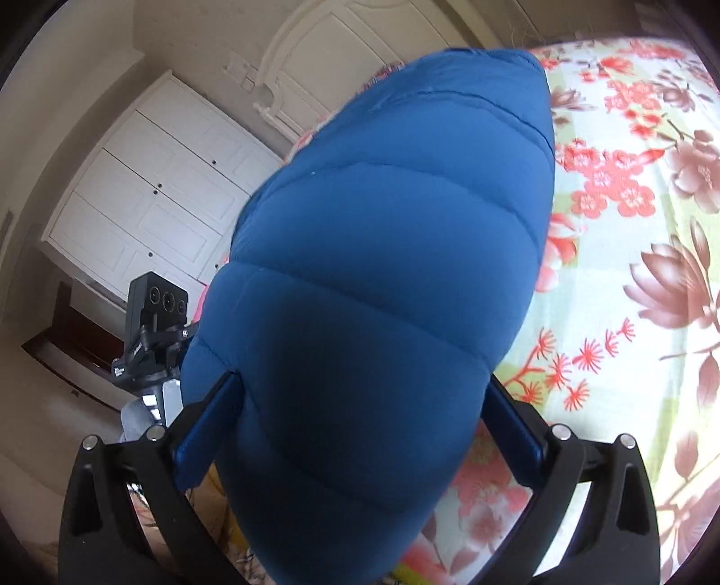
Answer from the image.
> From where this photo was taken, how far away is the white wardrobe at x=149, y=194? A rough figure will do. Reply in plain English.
The white wardrobe at x=149, y=194 is at a depth of 157 cm.
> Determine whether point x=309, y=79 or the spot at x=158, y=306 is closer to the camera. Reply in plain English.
Of the two, point x=309, y=79 and the spot at x=158, y=306, the one nearest the camera is the spot at x=158, y=306.
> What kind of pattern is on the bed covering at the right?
Floral
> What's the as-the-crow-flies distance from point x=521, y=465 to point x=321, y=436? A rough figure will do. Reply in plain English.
The Euclidean distance from point x=521, y=465 to point x=321, y=436 measures 7 cm.
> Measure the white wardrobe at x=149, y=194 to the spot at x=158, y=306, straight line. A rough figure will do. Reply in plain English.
Going straight from the white wardrobe at x=149, y=194 to the spot at x=158, y=306 covers 207 cm.
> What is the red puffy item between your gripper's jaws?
It's blue, not red; it looks like a quilted garment.
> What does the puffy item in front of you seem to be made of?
Padded synthetic fabric
